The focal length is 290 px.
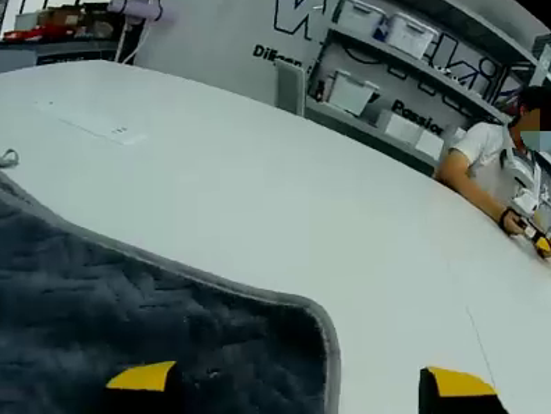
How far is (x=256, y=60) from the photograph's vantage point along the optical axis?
2304 millimetres

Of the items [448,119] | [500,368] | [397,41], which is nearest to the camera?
[500,368]

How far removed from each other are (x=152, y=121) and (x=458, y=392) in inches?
19.31

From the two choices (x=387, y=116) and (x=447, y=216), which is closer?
(x=447, y=216)

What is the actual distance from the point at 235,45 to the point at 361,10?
114.9 cm

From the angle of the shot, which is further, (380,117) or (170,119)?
(380,117)

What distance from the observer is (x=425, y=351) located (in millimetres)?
188

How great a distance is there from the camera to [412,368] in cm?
17.0

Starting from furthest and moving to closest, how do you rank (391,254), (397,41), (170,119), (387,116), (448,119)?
(448,119) > (387,116) > (397,41) > (170,119) > (391,254)

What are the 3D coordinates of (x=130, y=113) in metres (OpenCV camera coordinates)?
(-0.250, -0.162, 0.439)

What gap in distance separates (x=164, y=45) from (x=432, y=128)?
2.520 meters

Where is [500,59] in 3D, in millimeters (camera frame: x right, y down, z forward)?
(1884, -1345, 1724)

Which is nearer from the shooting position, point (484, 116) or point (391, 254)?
point (391, 254)

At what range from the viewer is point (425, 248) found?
0.352 meters

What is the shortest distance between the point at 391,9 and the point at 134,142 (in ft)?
8.008

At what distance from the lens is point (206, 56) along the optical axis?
7.590 ft

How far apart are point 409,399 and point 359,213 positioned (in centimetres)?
26.2

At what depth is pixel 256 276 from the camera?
0.695ft

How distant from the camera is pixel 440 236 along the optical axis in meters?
0.418

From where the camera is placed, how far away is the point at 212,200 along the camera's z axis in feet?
0.942

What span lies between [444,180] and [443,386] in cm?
95.5

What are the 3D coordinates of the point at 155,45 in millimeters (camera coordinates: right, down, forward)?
(-1152, -1522, 2273)

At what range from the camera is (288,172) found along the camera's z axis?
42.2 cm
